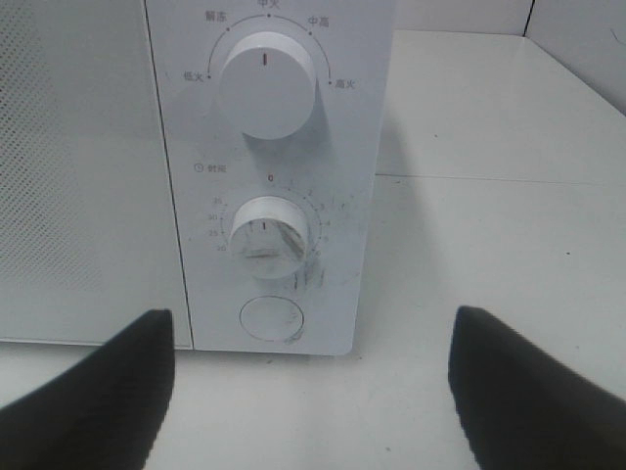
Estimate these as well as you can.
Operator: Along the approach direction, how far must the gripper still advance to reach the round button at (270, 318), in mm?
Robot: Roughly 134 mm ahead of the tips.
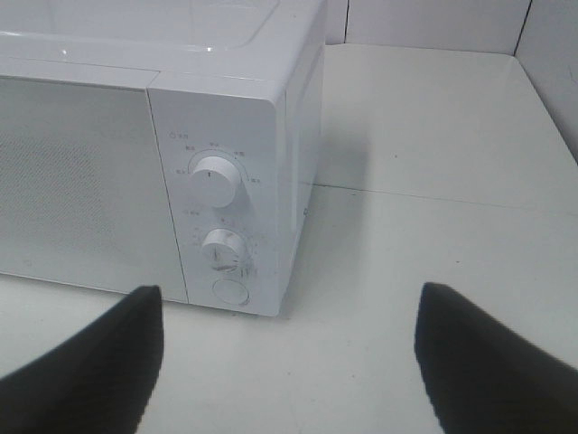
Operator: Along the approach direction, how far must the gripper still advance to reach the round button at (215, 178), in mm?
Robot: Roughly 211 mm ahead of the tips.
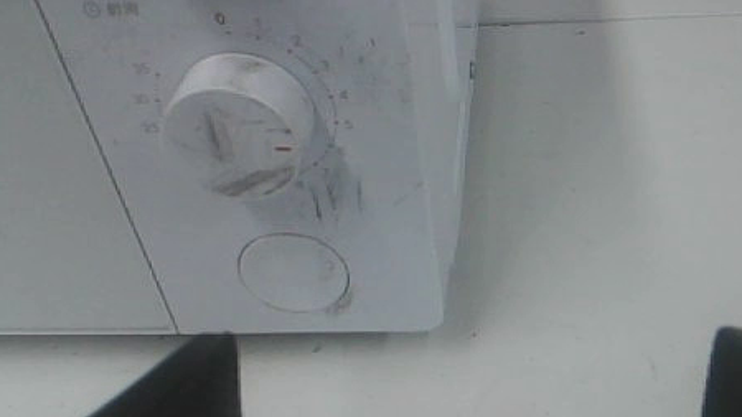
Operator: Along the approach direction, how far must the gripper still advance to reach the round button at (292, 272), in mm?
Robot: Roughly 136 mm ahead of the tips.
